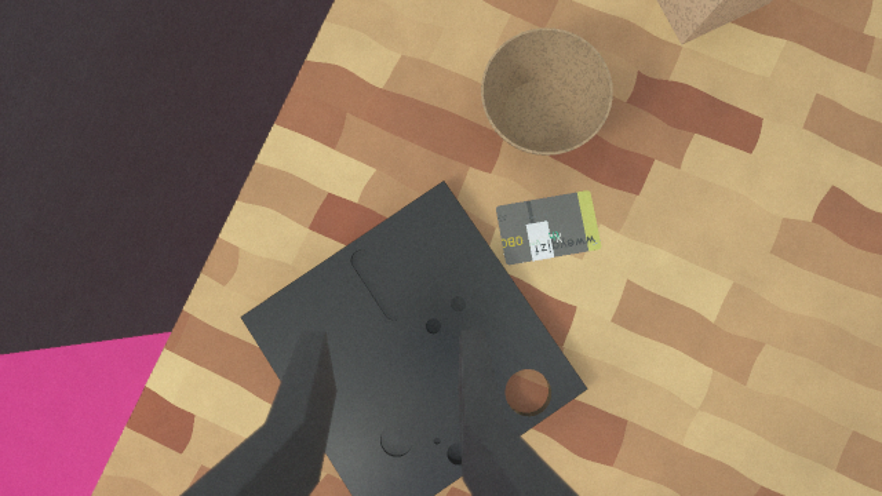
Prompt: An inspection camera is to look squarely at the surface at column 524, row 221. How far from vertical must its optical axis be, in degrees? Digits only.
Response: 0

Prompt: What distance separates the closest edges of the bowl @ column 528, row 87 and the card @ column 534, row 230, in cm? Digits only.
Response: 4.3

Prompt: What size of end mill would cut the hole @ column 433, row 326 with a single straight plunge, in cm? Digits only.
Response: 1.3

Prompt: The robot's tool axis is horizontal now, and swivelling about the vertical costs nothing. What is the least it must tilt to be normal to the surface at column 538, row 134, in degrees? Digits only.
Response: 90

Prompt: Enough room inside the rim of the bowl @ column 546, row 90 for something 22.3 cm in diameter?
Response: no

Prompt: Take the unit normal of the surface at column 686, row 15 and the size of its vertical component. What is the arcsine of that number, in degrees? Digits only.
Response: 0

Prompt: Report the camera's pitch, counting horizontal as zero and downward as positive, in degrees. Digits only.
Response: 84

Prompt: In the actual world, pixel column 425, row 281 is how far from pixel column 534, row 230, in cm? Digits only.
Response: 10.7

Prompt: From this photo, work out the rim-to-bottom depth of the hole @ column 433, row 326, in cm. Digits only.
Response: 1.2

